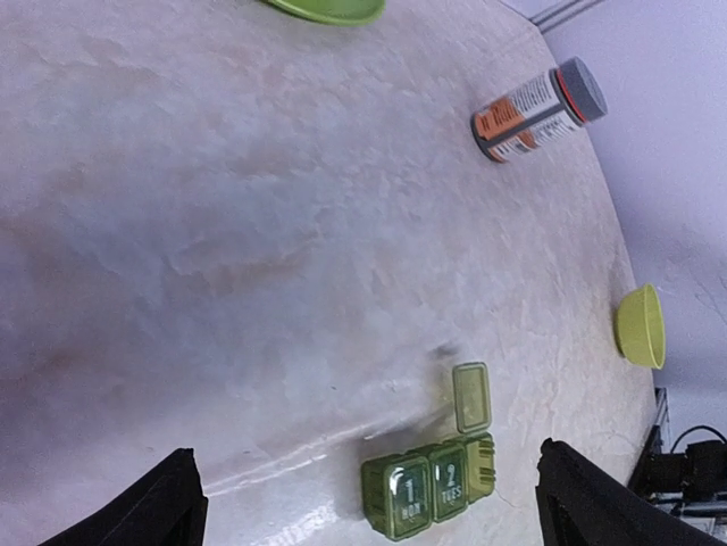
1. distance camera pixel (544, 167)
0.401m
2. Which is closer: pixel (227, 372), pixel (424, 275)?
pixel (227, 372)
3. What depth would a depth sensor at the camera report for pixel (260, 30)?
0.207m
